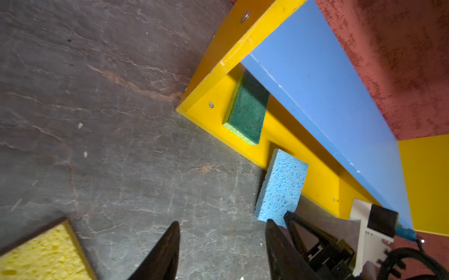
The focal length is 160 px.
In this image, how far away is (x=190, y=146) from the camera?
9.20 inches

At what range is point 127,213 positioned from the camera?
0.176 m

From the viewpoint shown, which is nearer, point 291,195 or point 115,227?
point 115,227

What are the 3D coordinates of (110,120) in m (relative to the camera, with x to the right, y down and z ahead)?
(-0.131, -0.021, 0.184)

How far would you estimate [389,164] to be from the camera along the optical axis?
316 millimetres

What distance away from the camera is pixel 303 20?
197 millimetres

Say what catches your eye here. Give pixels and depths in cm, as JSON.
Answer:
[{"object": "green sponge", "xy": [247, 113], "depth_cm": 27.3}, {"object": "blue sponge", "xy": [282, 186], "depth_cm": 28.4}]

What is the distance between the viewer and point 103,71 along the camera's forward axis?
0.189 metres

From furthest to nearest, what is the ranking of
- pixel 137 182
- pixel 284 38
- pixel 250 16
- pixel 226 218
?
pixel 226 218 → pixel 137 182 → pixel 284 38 → pixel 250 16

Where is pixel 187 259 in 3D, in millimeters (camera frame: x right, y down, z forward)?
(-46, 145, 202)

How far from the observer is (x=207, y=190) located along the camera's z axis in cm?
23.7

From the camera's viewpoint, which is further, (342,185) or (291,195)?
(342,185)

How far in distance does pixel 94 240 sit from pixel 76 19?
23.0 cm

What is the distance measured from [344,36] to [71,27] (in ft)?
1.673

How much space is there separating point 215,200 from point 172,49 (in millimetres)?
231

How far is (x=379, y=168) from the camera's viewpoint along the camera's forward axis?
269 mm

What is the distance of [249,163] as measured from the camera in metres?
0.295

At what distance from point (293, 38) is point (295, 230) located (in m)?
0.278
